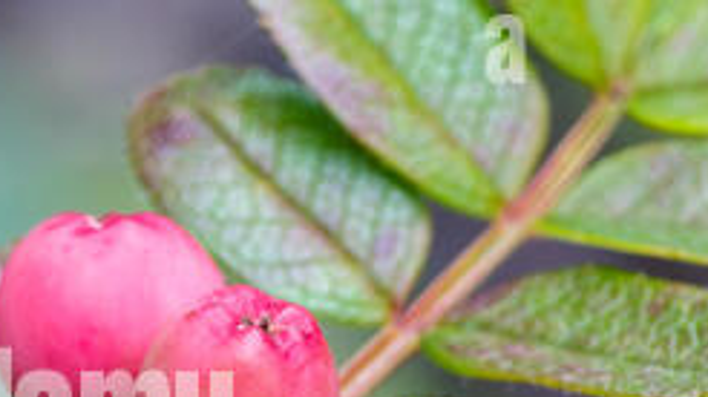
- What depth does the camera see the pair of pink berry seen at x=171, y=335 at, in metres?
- About 0.090 metres from the camera.
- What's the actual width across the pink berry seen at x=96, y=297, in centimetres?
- About 1.0 centimetres, judging by the image.
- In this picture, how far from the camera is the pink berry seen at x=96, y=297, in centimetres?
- 9.4 centimetres or so.
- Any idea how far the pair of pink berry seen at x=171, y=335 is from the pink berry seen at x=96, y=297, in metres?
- About 0.005 metres apart.
